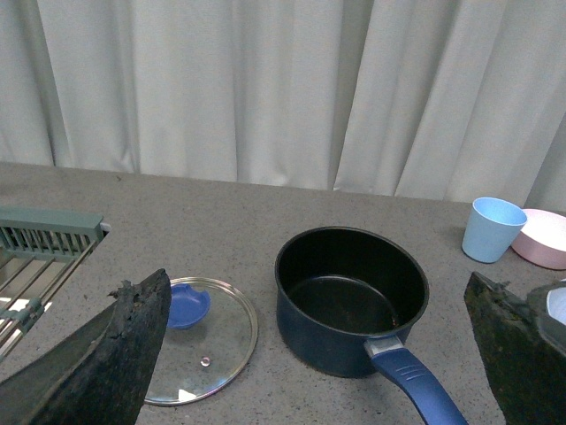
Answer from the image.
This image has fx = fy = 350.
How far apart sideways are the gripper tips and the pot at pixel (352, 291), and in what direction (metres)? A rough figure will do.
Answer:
Relative to the jaws, the side-to-side position of the pot at pixel (352, 291) is 0.08 m to the right.
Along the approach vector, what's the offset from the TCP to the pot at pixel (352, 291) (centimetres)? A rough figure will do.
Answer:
The forward distance from the fingertips along the gripper's pointing direction to the pot at pixel (352, 291) is 28 cm.
